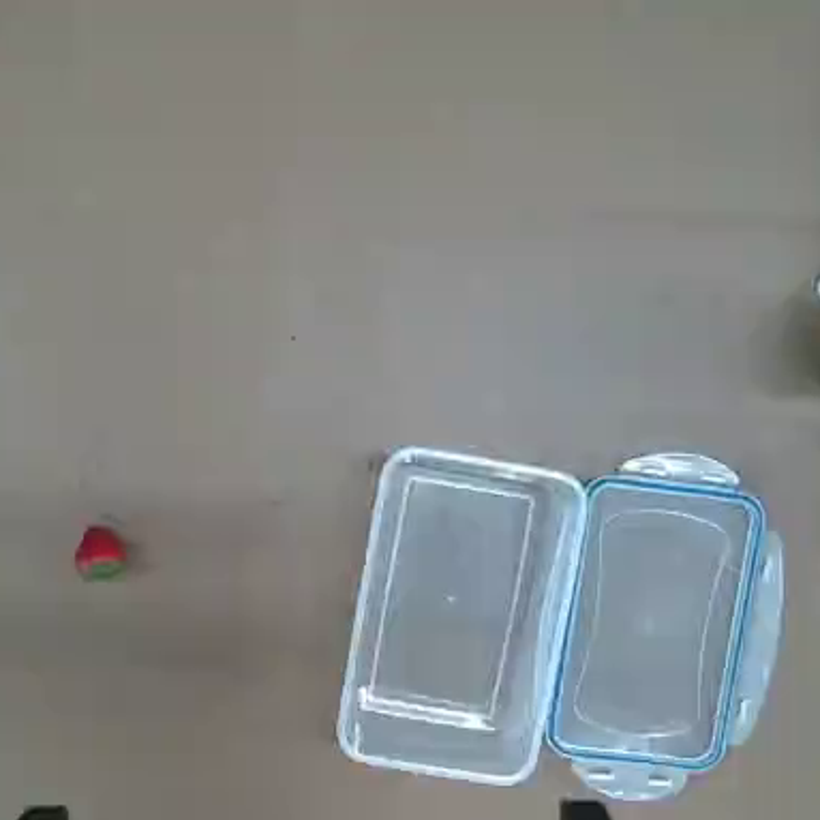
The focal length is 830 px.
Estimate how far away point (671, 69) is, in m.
0.549
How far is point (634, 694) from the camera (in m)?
0.589
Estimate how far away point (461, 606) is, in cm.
58.5
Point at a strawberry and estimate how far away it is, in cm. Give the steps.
Position in the image: (103, 553)
Endpoints: (102, 525), (102, 579)
Size in the image = 579 - 525 = 54 px
Actual size ≈ 3.7 cm
Distance = focal length × actual size / size in the image = 830 × 3.7 / 54 = 56.9 cm
